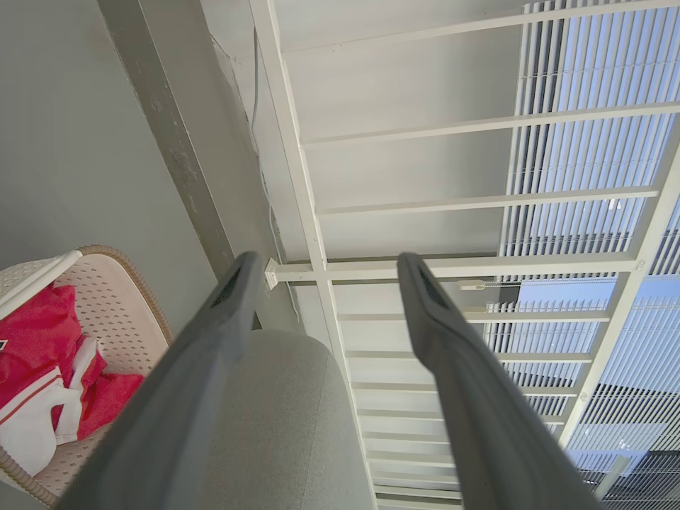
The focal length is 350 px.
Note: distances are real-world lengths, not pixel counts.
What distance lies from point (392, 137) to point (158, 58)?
1.598 feet

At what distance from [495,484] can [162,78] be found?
0.745 m

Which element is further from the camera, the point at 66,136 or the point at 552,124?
the point at 552,124

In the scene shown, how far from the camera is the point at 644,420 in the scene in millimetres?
1463

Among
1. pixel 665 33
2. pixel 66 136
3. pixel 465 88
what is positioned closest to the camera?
pixel 66 136

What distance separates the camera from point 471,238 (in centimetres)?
116.0

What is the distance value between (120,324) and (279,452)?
317 millimetres

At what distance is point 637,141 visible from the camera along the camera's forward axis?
79.3cm

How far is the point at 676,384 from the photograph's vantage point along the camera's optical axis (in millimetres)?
1330

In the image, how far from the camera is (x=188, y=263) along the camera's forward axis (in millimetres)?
770

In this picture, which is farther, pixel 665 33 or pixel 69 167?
pixel 665 33

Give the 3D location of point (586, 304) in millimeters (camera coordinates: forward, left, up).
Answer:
(1112, -766, -155)

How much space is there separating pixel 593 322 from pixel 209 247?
3.844 ft

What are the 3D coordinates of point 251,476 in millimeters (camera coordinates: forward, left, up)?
(522, 135, -338)

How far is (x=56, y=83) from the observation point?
1.511 ft

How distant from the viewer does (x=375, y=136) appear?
77.5cm

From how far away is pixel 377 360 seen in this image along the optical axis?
4.369ft

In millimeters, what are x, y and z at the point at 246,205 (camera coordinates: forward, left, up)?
(922, 254, 136)

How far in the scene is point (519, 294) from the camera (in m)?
1.119

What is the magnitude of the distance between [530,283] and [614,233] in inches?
9.96

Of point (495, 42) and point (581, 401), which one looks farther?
point (581, 401)

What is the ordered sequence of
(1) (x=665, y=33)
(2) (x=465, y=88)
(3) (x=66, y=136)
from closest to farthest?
(3) (x=66, y=136) < (1) (x=665, y=33) < (2) (x=465, y=88)

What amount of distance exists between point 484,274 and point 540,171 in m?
0.295
